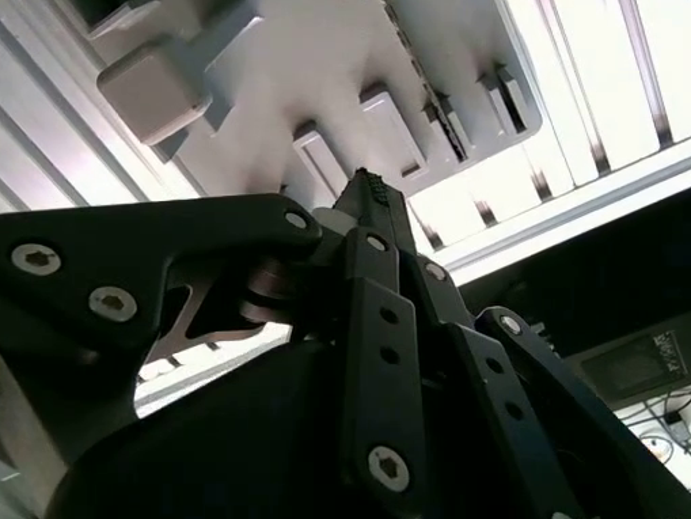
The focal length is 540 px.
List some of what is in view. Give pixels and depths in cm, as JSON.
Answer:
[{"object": "ram", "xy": [410, 48], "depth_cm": 30.0}, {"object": "tray", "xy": [268, 40], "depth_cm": 29.8}]

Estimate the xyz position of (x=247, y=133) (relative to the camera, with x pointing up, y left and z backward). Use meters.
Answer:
(0.078, 0.061, -0.330)

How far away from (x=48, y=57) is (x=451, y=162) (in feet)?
0.83

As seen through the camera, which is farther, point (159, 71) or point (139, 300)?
point (159, 71)

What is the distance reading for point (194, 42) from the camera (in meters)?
0.20

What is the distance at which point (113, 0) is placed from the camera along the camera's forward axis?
0.899 feet

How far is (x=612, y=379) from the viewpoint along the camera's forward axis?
1105 mm

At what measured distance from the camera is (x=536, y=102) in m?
0.32

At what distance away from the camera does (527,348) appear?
114 millimetres

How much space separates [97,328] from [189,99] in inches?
4.90

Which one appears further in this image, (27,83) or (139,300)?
(27,83)

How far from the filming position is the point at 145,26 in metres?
0.29

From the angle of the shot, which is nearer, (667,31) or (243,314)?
(243,314)

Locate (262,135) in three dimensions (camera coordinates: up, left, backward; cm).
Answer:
(7.7, 5.1, -33.1)

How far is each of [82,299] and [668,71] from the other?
35.0 centimetres

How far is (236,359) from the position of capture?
1.474 ft

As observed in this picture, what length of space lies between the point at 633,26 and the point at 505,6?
0.07 metres

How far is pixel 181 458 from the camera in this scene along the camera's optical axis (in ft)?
0.21
